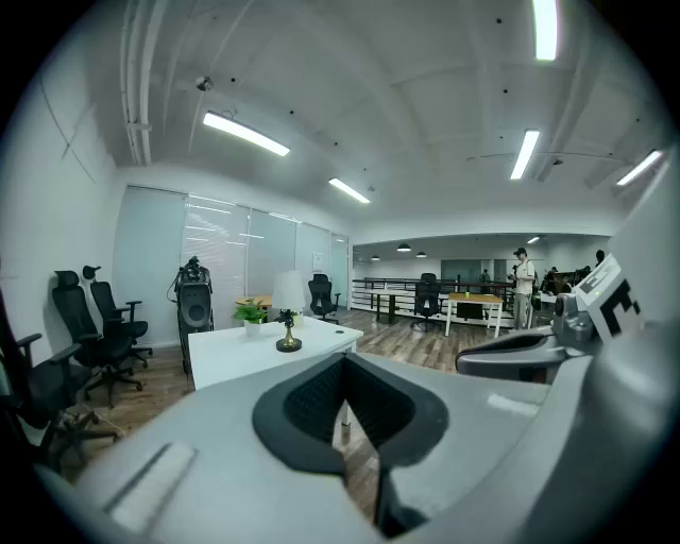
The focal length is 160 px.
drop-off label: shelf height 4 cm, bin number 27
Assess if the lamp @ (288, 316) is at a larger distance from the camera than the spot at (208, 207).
Nope.
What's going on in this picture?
A wide fisheye view from a robot shows a bright office with black chairs, desks, a white table holding a lamp and a plant, and a person standing in the background.
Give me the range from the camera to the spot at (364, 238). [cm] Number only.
446
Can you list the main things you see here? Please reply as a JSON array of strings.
["white table", "table lamp", "potted plant", "black office chairs", "ceiling lights", "wooden floor", "person standing", "wood-topped desk"]
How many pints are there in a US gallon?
8 pints
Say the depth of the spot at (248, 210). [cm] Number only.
255
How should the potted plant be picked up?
Gently by the pot, not the leaves.
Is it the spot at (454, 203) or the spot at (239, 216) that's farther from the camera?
spot at (454, 203)
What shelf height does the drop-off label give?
4 cm
